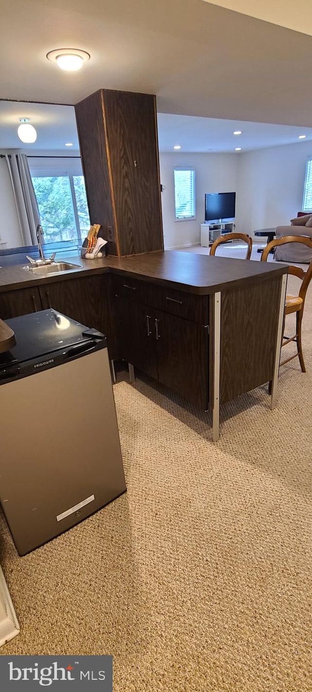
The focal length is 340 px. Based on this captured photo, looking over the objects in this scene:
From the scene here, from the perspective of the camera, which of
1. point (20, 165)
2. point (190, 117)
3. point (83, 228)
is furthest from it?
point (83, 228)

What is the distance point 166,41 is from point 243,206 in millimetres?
8701

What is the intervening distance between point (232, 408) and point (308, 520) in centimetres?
87

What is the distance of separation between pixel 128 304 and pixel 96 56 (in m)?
1.37

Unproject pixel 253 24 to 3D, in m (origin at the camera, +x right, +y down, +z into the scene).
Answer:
(0.45, -1.49, 1.58)

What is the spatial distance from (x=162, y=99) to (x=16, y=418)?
271 centimetres

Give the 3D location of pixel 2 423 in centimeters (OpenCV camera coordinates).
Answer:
(-50, 25, 112)

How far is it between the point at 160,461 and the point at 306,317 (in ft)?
8.69

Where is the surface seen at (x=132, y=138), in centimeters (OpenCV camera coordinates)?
(-18, -154, 254)

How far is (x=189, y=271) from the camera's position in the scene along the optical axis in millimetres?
1952

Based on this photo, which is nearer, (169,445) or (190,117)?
(169,445)

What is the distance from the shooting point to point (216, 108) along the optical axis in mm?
3111

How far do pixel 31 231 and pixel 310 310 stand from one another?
5.32 meters

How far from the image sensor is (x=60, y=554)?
1.36 meters

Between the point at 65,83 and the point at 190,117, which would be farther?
the point at 190,117

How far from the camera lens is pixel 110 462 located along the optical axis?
58.6 inches

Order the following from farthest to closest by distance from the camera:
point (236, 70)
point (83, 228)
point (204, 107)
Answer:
point (83, 228) > point (204, 107) > point (236, 70)

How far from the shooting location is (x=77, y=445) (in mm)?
1344

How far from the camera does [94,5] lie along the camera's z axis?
1.35 metres

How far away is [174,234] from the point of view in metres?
8.96

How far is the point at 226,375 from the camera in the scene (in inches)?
72.1

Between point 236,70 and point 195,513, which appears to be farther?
point 236,70

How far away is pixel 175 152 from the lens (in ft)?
26.4
